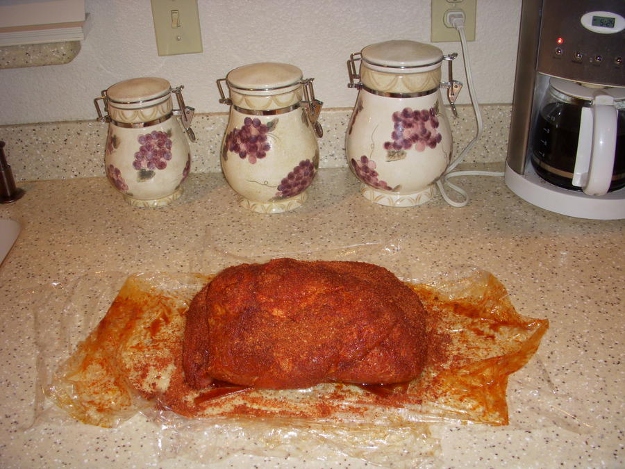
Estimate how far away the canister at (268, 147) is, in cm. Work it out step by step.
Endpoints: (268, 61), (268, 213)
Physical span ≈ 22.1 cm
Span in the image = 213 - 61 = 152 px
Focal length ≈ 690 px
Distance = focal length * physical span / span in the image = 690 * 22.1 / 152 = 100.3 cm
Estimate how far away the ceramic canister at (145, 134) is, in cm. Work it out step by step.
Endpoints: (146, 76), (146, 206)
Physical span ≈ 19.5 cm
Span in the image = 206 - 76 = 130 px
Distance = focal length * physical span / span in the image = 690 * 19.5 / 130 = 103.5 cm
